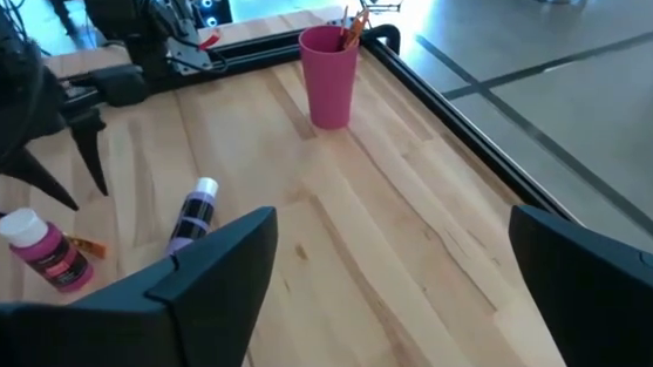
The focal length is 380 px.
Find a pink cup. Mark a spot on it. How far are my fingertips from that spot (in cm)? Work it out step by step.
Where the fingertips would meet: at (404, 224), depth: about 10.9 cm
Pink cup: at (328, 62), depth: about 47.6 cm
Forward = object depth - fingertip depth = 47.6 - 10.9 = 36.7 cm
Right of the fingertips: about -5.9 cm
Down from the fingertips: about -13.9 cm
Total distance = sqrt(forward^2 + right^2 + down^2) = sqrt(36.7^2 + (-5.9)^2 + (-13.9)^2) = 39.7 cm
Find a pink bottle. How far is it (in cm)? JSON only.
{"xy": [39, 244], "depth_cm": 32.5}
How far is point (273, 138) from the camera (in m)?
0.540
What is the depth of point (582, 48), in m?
2.499
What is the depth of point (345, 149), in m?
0.534
